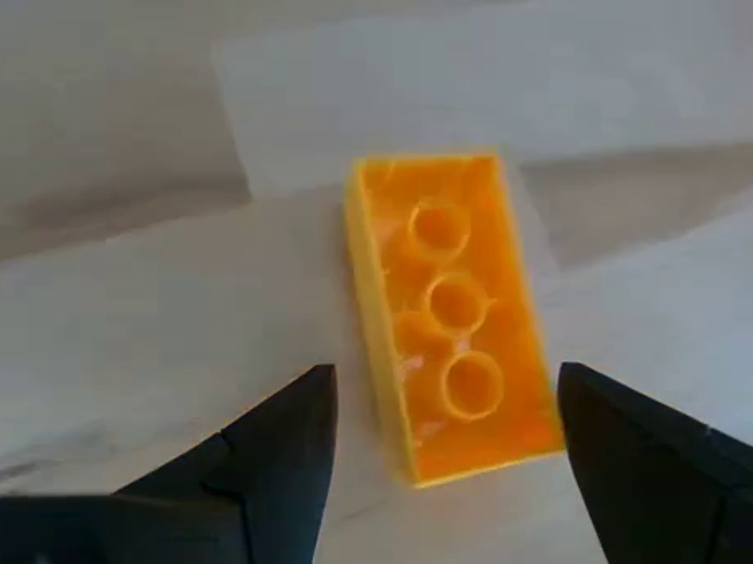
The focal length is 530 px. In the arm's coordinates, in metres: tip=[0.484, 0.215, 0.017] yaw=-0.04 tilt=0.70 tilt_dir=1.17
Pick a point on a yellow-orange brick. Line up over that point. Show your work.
Yellow-orange brick: at (450, 333)
Where the gripper would land: (453, 384)
Gap right in the image ≈ -0.002 m
Gap up in the image ≈ 0.009 m
Image right, in the arm's axes = (cos(yaw), sin(yaw)) = (cos(-0.04), sin(-0.04)) = (0.999, -0.040)
Image up, in the arm's axes = (-sin(yaw), cos(yaw)) = (0.040, 0.999)
Move = gap right · image right + gap up · image up = -0.002 · (0.999, -0.040) + 0.009 · (0.040, 0.999) = (-0.002, 0.009) m
Target = tip + move = (0.484, 0.215) + (-0.002, 0.009) = (0.482, 0.224) m
Distance to move = √((-0.002)² + 0.009²) = 0.009 m
Lined up before the move (within 0.02 m)? 0.009 < 0.02, so yes
